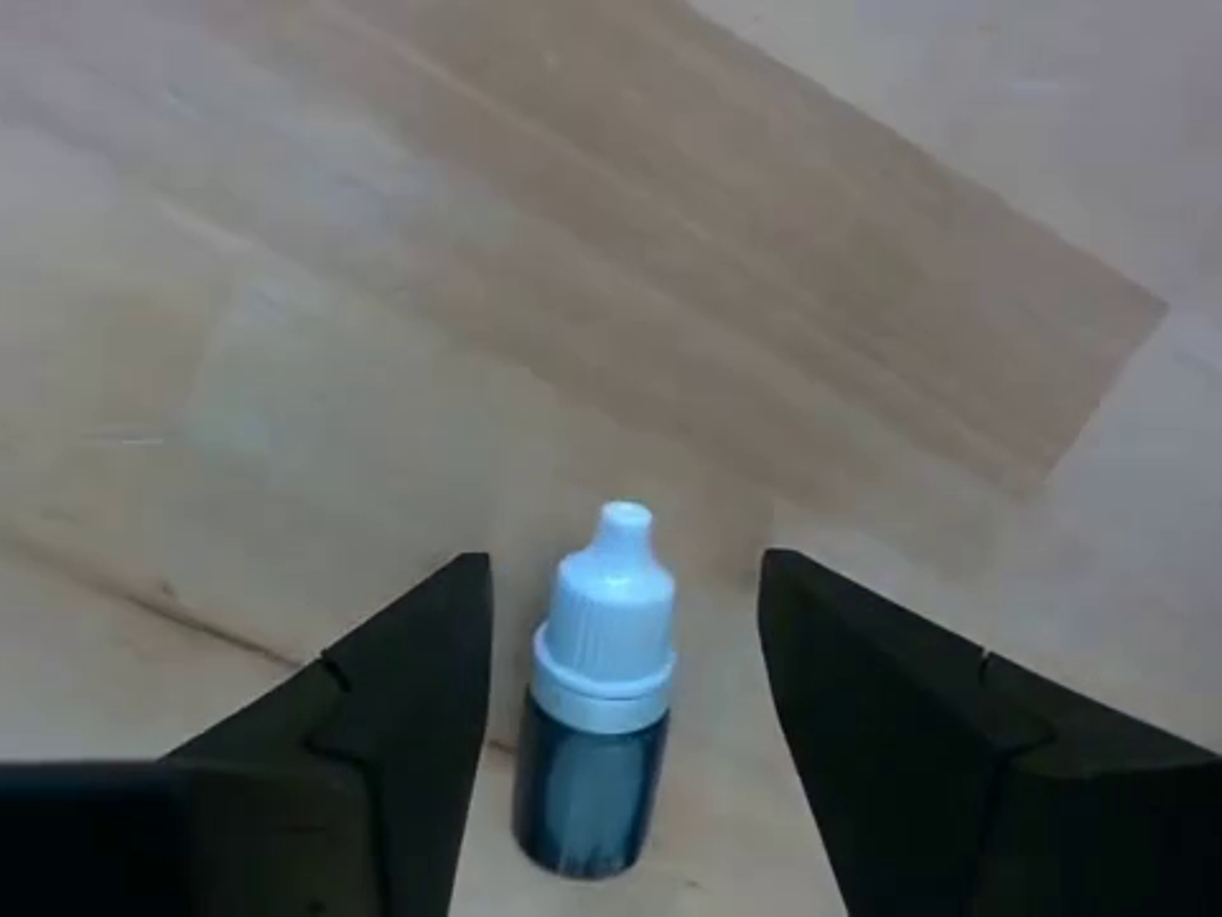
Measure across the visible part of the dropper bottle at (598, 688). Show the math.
Physical span ~ 1.7 cm
Edge pixels: (533, 679), (669, 699)
Span in the image = sqrt((669 - 533)**2 + (699 - 679)**2) = 137 px
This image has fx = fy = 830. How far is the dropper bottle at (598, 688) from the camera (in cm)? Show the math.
Depth = focal length * physical span / span in the image = 830 * 1.7 / 137 = 10.3 cm
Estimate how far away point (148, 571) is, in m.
0.107
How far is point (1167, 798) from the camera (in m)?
0.045
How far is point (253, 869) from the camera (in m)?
0.042
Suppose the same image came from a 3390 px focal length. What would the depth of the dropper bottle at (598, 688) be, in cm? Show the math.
Depth = focal length * physical span / span in the image = 3390 * 1.7 / 137 = 42.1 cm
